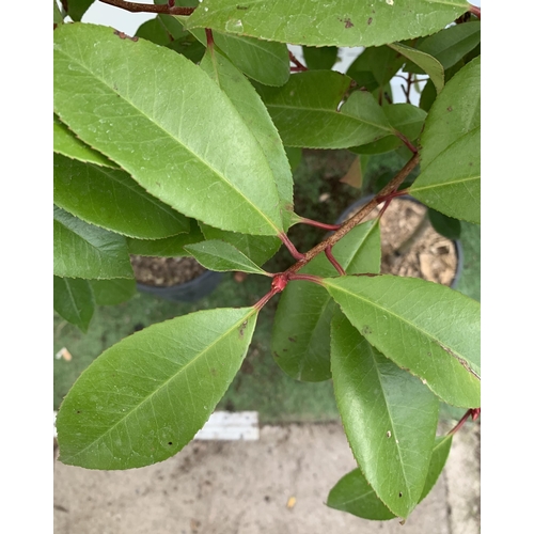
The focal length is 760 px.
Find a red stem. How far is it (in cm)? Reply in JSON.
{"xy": [319, 224], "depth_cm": 35.3}
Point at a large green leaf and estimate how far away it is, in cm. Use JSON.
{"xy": [163, 128], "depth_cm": 28.8}
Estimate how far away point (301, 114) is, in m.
0.39
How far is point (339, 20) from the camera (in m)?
0.29
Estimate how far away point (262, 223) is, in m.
0.32
